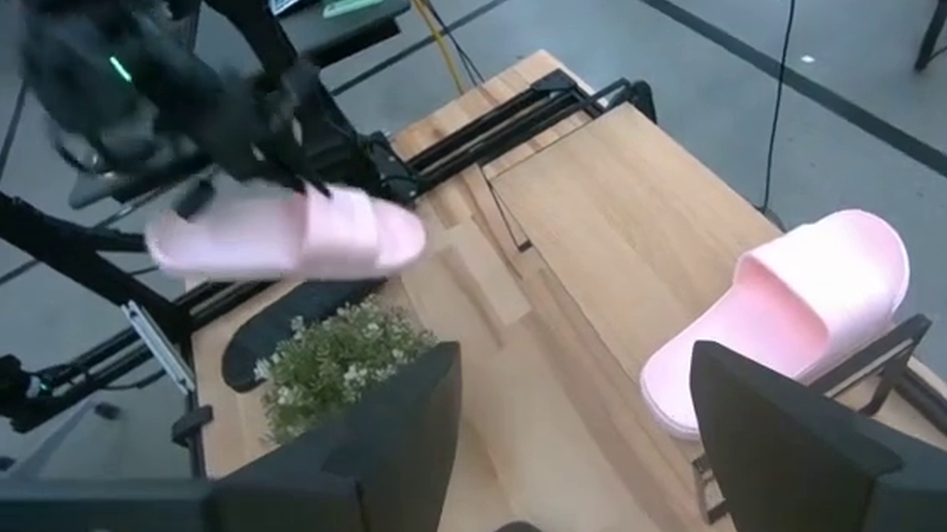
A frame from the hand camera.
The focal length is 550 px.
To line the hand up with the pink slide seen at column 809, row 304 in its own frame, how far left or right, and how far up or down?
right: 18.7 cm and down: 10.6 cm
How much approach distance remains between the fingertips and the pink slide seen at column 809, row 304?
25.7 cm
